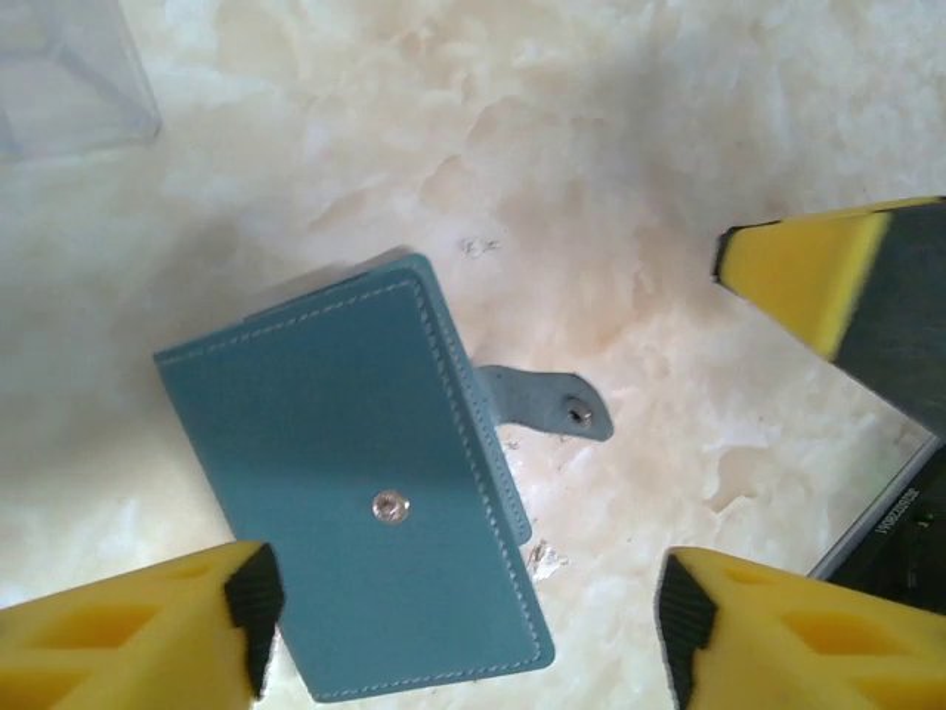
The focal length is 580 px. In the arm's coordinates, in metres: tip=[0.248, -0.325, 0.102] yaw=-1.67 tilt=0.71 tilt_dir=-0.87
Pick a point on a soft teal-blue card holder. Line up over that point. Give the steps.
Soft teal-blue card holder: at (333, 400)
Spot straight below the gripper: (359, 512)
Gap right in the picture ≈ -0.008 m
Gap up in the picture ≈ 0.026 m
Picture right, in the arm's axes = (cos(yaw), sin(yaw)) = (cos(-1.67), sin(-1.67)) = (-0.099, -0.995)
Picture up, in the arm's axes = (-sin(yaw), cos(yaw)) = (0.995, -0.099)
Move = gap right × picture right + gap up × picture up = -0.008 × (-0.099, -0.995) + 0.026 × (0.995, -0.099) = (0.027, 0.005) m
New position = tip + move = (0.248, -0.325) + (0.027, 0.005) = (0.275, -0.320) m
Distance to move = √(0.027² + 0.005²) = 0.027 m
Already lined up (within 0.02 m)? 0.027 ≥ 0.02, so no
